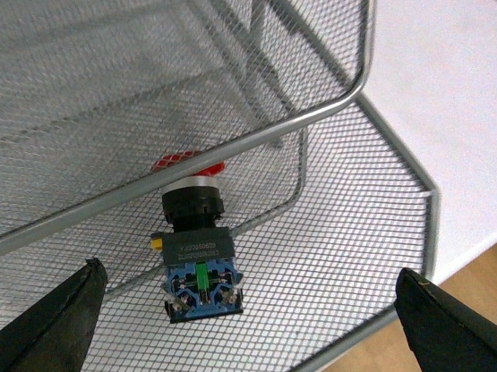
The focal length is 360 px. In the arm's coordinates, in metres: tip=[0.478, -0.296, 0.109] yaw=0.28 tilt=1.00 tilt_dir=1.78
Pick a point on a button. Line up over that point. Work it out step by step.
Button: pixel (196, 265)
Where the gripper would land: (213, 303)
Gap right in the picture ≈ -0.009 m
Gap up in the picture ≈ 0.017 m
Picture right, in the arm's axes = (cos(yaw), sin(yaw)) = (cos(0.28), sin(0.28)) = (0.961, 0.276)
Picture up, in the arm's axes = (-sin(yaw), cos(yaw)) = (-0.276, 0.961)
Move = gap right * picture right + gap up * picture up = -0.009 * (0.961, 0.276) + 0.017 * (-0.276, 0.961) = (-0.013, 0.014) m
New position = tip + move = (0.478, -0.296) + (-0.013, 0.014) = (0.465, -0.282) m
Distance to move = sqrt((-0.013)^2 + 0.014^2) = 0.019 m
Lined up to begin with (within 0.02 m)? 0.019 < 0.02, so yes
